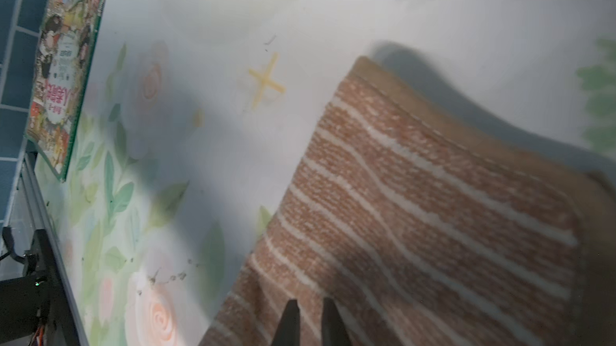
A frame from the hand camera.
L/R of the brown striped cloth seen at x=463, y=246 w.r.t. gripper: Right.
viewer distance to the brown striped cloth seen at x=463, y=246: 3.3 inches.
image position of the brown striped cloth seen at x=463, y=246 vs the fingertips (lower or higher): Higher.
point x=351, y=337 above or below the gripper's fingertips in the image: Below.
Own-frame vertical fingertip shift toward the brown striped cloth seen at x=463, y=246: Up.
